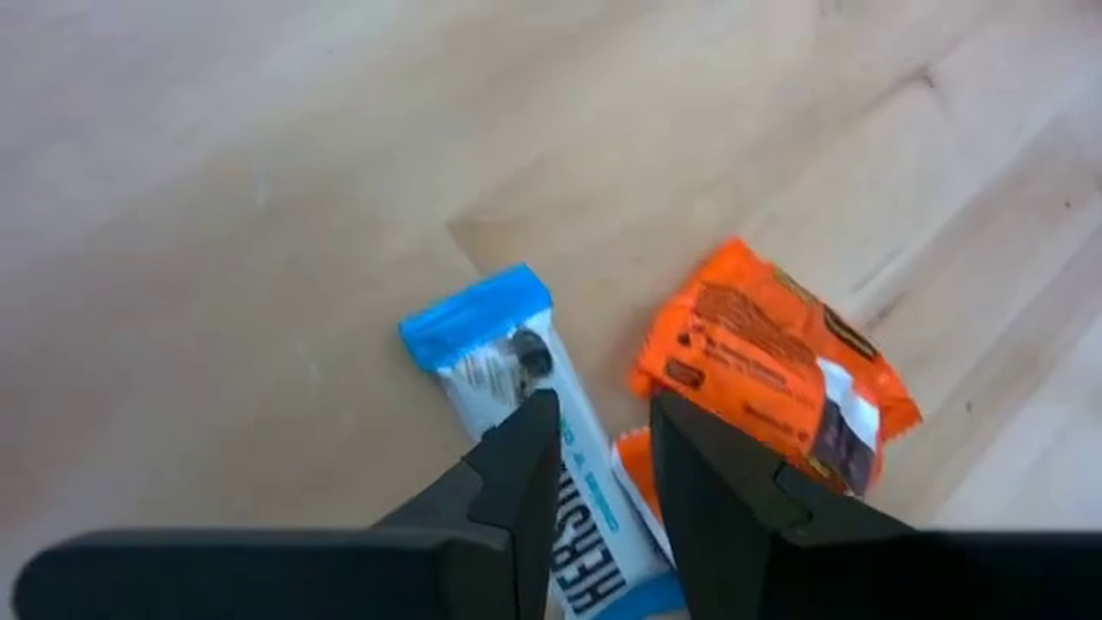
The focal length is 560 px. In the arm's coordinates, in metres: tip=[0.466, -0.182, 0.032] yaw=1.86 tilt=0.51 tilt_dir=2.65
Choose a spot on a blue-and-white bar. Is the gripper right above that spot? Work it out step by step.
Blue-and-white bar: pixel (584, 462)
Going straight down, the gripper lands at: (566, 398)
Gap right in the image: about 0.004 m
Gap up in the image: about -0.015 m
Image right, in the arm's axes = (cos(yaw), sin(yaw)) = (cos(1.86), sin(1.86)) = (-0.285, 0.958)
Image up, in the arm's axes = (-sin(yaw), cos(yaw)) = (-0.958, -0.285)
Move = gap right * image right + gap up * image up = 0.004 * (-0.285, 0.958) + (-0.015) * (-0.958, -0.285) = (0.013, 0.008) m
New position = tip + move = (0.466, -0.182) + (0.013, 0.008) = (0.479, -0.174) m
Length of the move = sqrt(0.013^2 + 0.008^2) = 0.015 m
Lined up (within 0.02 m)? 0.015 < 0.02, so yes
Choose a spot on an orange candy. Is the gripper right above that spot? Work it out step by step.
Orange candy: pixel (772, 362)
Going straight down, the gripper lands at: (566, 398)
Gap right in the image: about 0.051 m
Gap up in the image: about 0.008 m
Image right, in the arm's axes = (cos(yaw), sin(yaw)) = (cos(1.86), sin(1.86)) = (-0.285, 0.958)
Image up, in the arm's axes = (-sin(yaw), cos(yaw)) = (-0.958, -0.285)
Move = gap right * image right + gap up * image up = 0.051 * (-0.285, 0.958) + 0.008 * (-0.958, -0.285) = (-0.022, 0.047) m
New position = tip + move = (0.466, -0.182) + (-0.022, 0.047) = (0.444, -0.135) m
Length of the move = sqrt((-0.022)^2 + 0.047^2) = 0.052 m
Lined up (within 0.02 m)? 0.052 >= 0.02, so no
